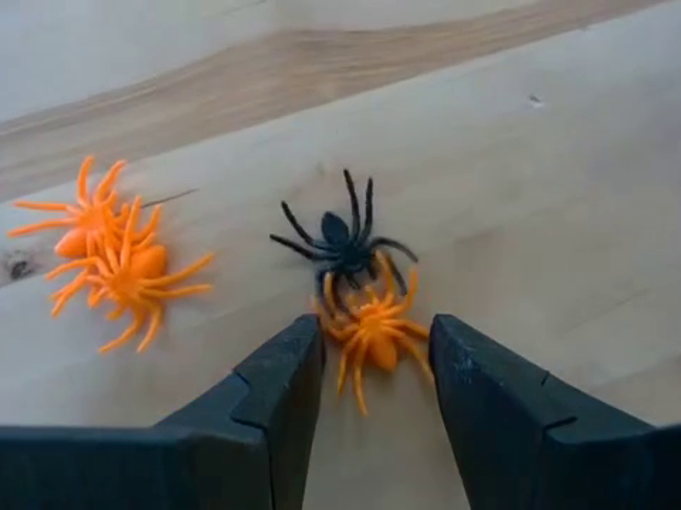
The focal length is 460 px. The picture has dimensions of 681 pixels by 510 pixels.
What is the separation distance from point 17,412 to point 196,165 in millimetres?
69

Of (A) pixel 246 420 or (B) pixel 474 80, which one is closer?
(A) pixel 246 420

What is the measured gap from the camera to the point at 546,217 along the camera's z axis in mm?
109

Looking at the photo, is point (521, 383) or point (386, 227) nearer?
point (521, 383)

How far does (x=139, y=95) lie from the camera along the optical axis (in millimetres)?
111

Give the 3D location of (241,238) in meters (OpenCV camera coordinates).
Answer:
(-0.023, -0.004, 0.107)

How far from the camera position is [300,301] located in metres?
0.106

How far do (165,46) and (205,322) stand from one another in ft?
0.224

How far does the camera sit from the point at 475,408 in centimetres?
8.0

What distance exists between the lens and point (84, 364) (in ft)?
0.338

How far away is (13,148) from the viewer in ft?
0.356

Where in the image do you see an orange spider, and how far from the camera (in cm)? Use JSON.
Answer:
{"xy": [372, 333], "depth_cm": 10.2}

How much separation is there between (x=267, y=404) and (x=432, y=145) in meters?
0.074

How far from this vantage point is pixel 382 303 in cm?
10.4

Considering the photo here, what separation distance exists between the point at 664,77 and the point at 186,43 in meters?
0.119

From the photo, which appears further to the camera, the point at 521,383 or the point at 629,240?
the point at 629,240

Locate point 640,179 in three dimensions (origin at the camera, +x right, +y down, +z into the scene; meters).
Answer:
(0.073, -0.018, 0.111)

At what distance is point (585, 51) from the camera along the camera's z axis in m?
0.114
